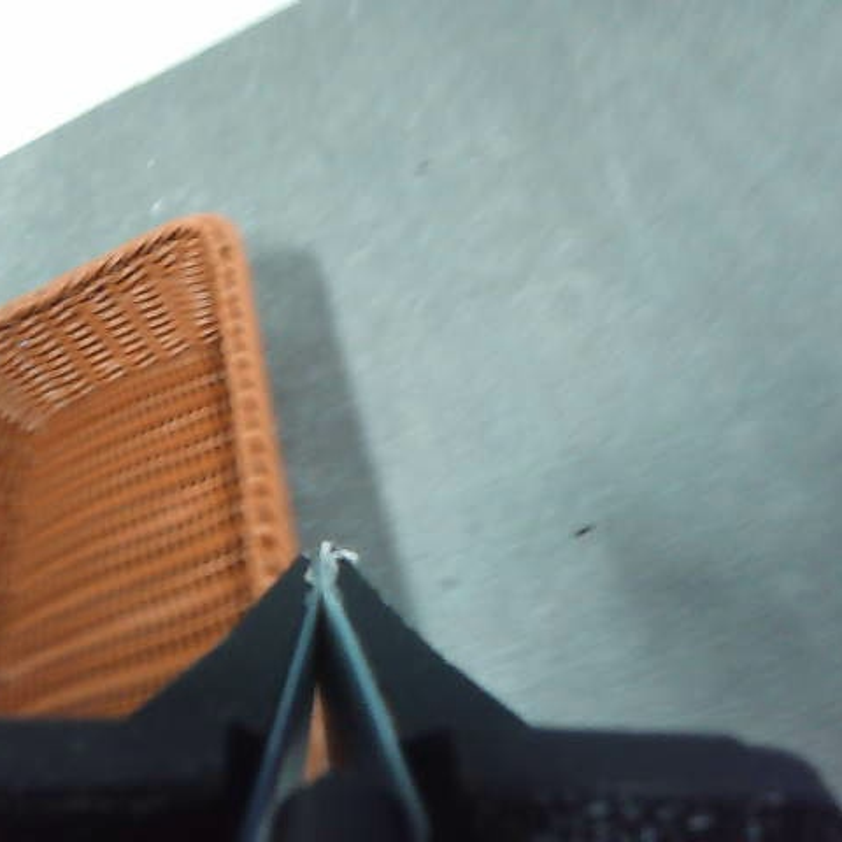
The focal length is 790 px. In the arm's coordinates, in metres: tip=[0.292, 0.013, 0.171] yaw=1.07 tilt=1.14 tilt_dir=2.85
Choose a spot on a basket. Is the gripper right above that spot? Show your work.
Basket: at (72, 509)
Where the gripper would land: (539, 820)
Offset right in the image ≈ -0.190 m
Offset up in the image ≈ 0.148 m
Image right, in the arm's axes = (cos(yaw), sin(yaw)) = (cos(1.07), sin(1.07)) = (0.480, 0.877)
Image up, in the arm's axes = (-sin(yaw), cos(yaw)) = (-0.877, 0.480)
Move = offset right × image right + offset up × image up = -0.190 × (0.480, 0.877) + 0.148 × (-0.877, 0.480) = (-0.221, -0.096) m
New position = tip + move = (0.292, 0.013) + (-0.221, -0.096) = (0.071, -0.083) m
Distance to move = √((-0.221)² + (-0.096)²) = 0.241 m
Lined up (within 0.02 m)? 0.241 ≥ 0.02, so no
